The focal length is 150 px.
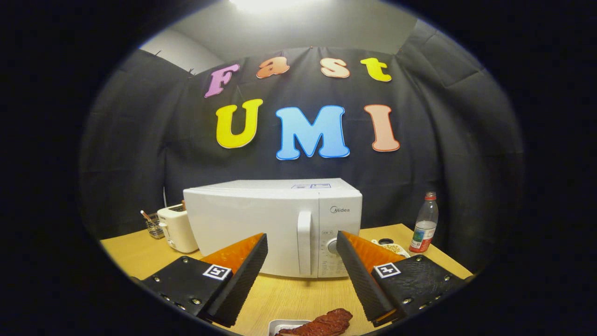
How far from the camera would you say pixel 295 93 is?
70.4 cm

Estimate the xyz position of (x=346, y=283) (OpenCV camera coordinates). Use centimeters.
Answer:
(9.2, 26.5, 23.1)

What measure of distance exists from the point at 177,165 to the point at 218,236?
816mm

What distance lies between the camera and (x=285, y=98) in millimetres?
709

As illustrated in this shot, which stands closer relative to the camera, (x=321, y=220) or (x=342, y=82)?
(x=321, y=220)

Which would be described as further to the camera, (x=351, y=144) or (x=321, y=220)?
(x=351, y=144)

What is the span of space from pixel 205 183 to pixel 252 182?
1.545 ft

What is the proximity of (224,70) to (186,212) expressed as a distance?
3.764 feet

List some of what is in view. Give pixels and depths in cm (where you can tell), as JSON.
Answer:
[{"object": "microwave", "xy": [252, 219], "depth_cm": 24.9}, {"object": "table", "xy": [289, 299]}, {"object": "tray", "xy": [284, 325]}, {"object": "control panel", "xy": [339, 219], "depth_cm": 23.0}, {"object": "bottle", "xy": [424, 224], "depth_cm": 25.0}, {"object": "square marker tag", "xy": [218, 271], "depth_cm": 6.1}]

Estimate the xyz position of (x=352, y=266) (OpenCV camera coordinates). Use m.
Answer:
(0.038, 0.081, 0.092)

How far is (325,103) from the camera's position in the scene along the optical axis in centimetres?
68.7

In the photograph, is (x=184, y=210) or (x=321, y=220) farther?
(x=184, y=210)

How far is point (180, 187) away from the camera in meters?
0.73

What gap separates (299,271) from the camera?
23.3cm

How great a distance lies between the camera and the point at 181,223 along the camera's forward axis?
31.1 cm

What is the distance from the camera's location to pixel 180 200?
73.0 centimetres

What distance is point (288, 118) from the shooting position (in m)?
0.69

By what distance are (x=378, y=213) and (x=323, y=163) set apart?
37.4 centimetres
